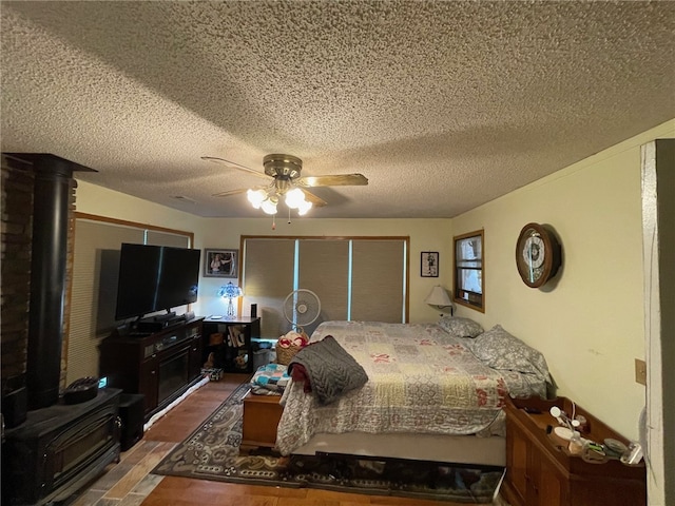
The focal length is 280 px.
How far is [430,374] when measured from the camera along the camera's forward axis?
222 centimetres

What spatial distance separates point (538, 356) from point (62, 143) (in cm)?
364

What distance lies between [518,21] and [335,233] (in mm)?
3838

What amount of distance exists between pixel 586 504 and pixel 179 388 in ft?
11.9

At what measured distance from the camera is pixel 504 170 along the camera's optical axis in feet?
6.93

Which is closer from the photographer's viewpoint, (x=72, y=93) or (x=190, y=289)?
(x=72, y=93)

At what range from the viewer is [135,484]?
2.00m

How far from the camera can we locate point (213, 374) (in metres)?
3.84

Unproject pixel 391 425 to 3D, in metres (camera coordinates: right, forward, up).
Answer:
(0.41, 2.13, -1.30)

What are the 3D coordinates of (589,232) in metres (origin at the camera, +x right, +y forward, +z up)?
(1.62, 1.82, 0.13)

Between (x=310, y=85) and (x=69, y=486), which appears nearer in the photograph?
(x=310, y=85)

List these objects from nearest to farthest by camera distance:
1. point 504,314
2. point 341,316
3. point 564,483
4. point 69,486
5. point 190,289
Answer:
point 564,483, point 69,486, point 504,314, point 190,289, point 341,316

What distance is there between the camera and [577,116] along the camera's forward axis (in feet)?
4.33

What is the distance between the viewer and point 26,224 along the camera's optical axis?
80.7 inches

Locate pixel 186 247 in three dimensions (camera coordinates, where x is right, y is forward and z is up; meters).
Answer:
(-2.28, 4.25, 0.09)

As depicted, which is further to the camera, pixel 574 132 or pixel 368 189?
pixel 368 189

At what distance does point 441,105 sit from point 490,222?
90.2 inches

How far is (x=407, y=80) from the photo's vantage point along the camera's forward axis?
108cm

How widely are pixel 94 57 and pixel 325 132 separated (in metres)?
0.95

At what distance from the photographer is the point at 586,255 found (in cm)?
184

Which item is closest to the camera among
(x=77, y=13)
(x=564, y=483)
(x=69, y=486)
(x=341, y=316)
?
(x=77, y=13)

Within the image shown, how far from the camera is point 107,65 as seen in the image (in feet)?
3.32

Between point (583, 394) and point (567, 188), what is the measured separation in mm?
1395
